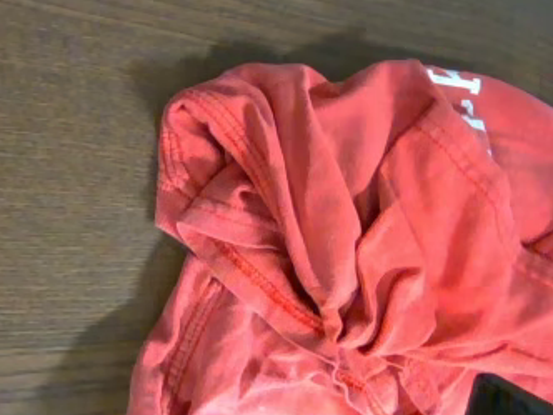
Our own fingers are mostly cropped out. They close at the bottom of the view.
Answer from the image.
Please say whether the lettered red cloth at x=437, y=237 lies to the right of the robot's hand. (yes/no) yes
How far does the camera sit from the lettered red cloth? 236 millimetres
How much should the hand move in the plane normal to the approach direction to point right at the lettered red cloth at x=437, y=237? 101 millimetres to the right; 41 millimetres down
